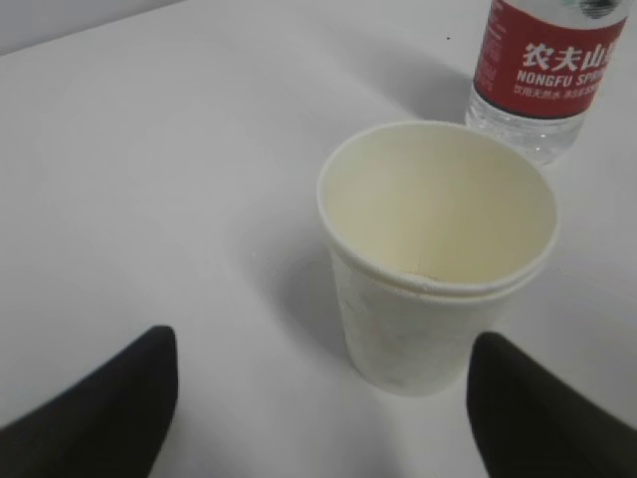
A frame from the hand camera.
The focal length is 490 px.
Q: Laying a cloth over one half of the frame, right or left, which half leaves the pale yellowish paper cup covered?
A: right
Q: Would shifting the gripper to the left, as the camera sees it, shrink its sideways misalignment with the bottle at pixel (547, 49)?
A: no
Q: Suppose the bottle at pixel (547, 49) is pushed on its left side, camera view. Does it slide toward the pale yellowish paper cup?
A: no
